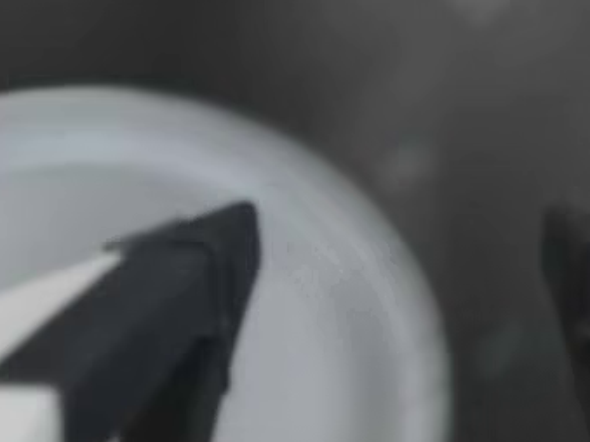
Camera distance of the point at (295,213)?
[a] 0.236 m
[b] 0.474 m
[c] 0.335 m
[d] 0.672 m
[b]

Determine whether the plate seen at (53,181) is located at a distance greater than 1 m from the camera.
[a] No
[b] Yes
[a]

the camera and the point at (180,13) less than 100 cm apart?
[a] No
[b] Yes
[b]

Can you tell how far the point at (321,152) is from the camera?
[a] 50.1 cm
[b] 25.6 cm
[a]

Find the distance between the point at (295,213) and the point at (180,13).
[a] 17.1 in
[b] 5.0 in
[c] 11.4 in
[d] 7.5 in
[b]

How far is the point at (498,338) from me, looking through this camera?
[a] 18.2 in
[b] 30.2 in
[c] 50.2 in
[a]

